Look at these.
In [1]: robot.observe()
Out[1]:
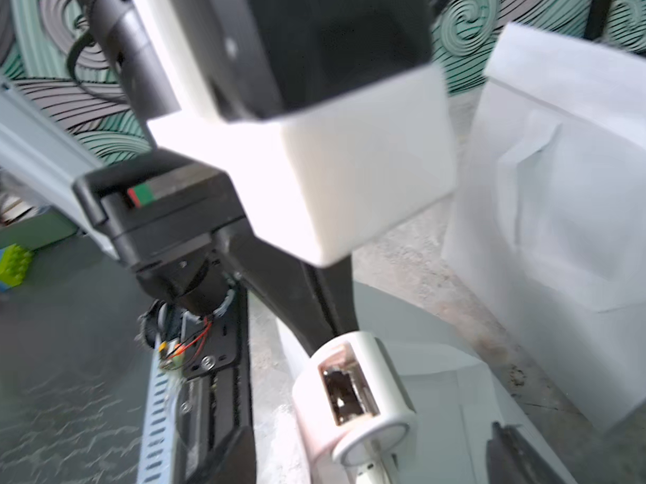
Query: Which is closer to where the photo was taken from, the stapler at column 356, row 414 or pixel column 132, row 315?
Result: stapler at column 356, row 414
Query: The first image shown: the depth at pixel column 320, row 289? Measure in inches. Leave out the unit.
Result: 5.4
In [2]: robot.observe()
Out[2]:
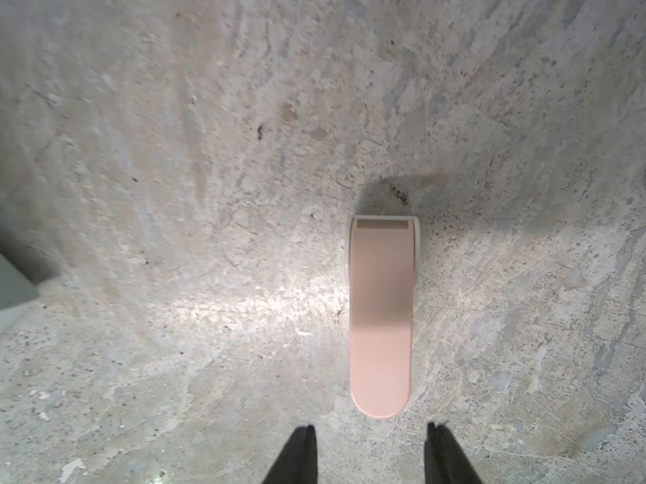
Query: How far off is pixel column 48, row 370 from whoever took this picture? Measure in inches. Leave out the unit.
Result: 7.7
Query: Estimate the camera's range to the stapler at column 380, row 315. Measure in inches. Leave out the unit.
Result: 4.8
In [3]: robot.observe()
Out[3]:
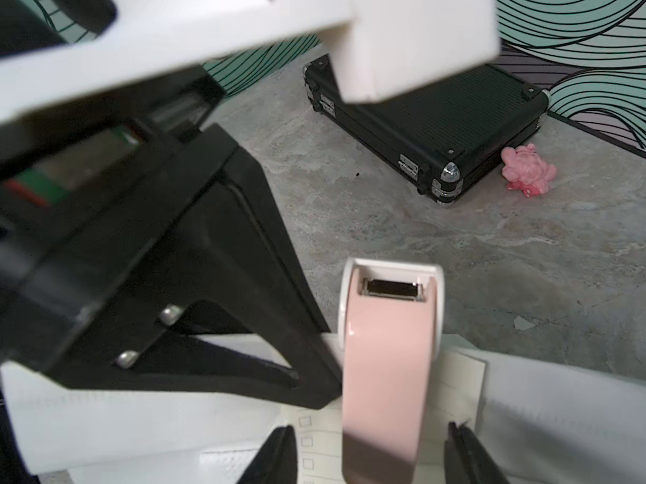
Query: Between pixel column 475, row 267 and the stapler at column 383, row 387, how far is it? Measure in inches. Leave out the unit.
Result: 12.8
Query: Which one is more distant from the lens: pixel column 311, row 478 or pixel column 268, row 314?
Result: pixel column 311, row 478
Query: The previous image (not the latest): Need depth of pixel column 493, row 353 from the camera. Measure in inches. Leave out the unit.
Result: 6.3
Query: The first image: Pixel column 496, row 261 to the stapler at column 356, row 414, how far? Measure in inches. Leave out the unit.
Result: 11.2
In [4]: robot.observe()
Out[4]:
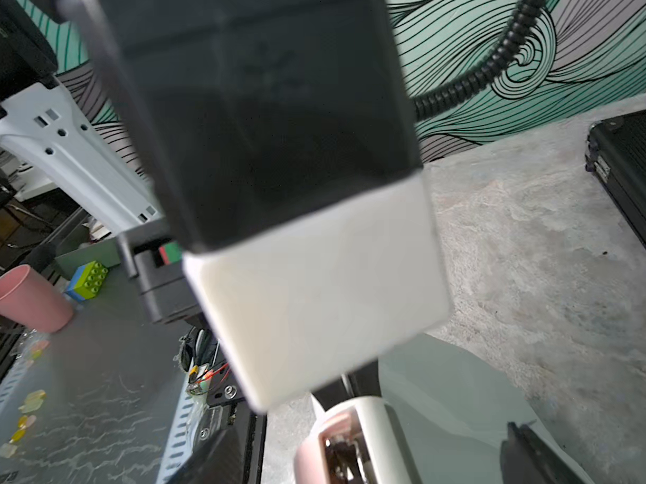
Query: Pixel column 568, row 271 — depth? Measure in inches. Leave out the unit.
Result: 15.6
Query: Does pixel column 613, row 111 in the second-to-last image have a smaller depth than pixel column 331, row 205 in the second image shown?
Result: no
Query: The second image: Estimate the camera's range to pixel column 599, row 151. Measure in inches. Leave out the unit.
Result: 5.1
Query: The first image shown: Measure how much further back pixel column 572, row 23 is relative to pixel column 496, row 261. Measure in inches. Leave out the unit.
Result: 11.9
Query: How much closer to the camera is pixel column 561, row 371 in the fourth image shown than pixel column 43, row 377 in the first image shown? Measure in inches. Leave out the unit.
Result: 8.1
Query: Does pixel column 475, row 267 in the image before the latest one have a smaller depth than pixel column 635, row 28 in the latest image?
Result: yes
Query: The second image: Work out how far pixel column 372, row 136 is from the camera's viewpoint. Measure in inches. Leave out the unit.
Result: 5.5
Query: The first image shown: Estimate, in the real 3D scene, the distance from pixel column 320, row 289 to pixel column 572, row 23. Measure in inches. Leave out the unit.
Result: 31.8
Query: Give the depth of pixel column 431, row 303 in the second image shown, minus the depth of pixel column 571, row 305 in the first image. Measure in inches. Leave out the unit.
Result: -4.2
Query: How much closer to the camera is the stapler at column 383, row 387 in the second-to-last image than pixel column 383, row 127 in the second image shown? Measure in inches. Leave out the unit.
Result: 1.3
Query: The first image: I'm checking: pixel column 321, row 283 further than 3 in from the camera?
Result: yes
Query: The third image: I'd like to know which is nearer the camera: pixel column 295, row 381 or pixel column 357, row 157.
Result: pixel column 295, row 381
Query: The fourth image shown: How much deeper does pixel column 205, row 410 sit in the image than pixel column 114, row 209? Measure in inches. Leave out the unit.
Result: 3.6
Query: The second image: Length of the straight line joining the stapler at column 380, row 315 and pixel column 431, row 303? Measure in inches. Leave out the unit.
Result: 1.8
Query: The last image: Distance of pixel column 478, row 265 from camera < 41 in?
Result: yes
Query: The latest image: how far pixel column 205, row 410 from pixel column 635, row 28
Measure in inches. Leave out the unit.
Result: 33.9
